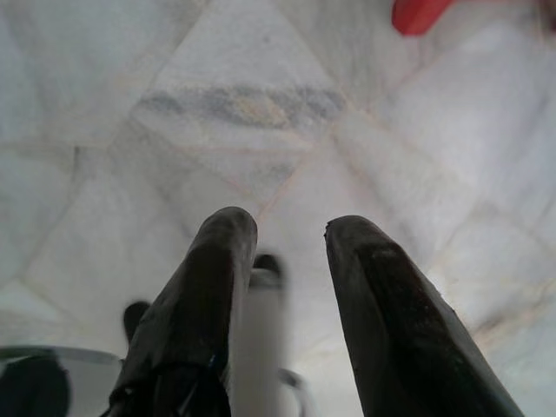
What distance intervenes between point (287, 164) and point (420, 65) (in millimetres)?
307

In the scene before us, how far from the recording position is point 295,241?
653 mm

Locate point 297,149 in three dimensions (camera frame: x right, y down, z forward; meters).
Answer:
(0.034, -0.105, 0.653)

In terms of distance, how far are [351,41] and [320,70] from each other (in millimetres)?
80

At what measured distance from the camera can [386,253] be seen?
0.071 meters

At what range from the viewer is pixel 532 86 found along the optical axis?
0.647m

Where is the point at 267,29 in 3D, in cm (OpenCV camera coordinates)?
(-2.3, -33.3, 65.5)

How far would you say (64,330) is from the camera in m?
0.668

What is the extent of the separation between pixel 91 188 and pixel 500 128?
0.777m

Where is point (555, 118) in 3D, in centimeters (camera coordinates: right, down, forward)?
(51.2, -16.3, 64.7)

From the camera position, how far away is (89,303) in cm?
66.6

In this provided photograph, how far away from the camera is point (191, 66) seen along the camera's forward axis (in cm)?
65.9

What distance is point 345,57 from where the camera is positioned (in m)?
0.650

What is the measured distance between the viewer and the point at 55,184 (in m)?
0.666

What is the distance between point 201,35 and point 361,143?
36.6 cm

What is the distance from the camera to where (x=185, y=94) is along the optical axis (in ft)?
2.161

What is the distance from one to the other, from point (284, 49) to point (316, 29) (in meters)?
0.070

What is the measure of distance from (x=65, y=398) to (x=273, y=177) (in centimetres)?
44.9
